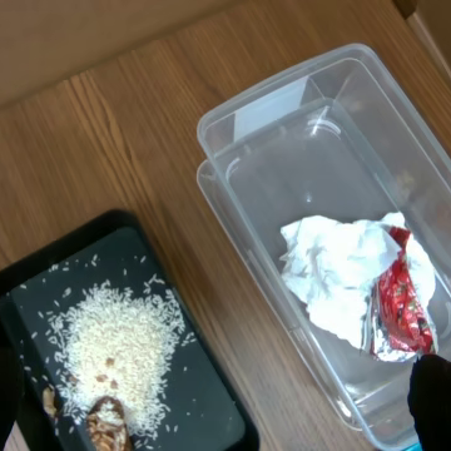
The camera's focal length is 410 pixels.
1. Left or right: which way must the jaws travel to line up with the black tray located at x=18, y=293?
Left.
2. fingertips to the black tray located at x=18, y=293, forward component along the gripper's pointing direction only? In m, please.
0.278m along the approach axis.
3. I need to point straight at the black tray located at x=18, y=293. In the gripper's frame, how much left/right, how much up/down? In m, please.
Shift 0.210m to the left and 0.177m down.
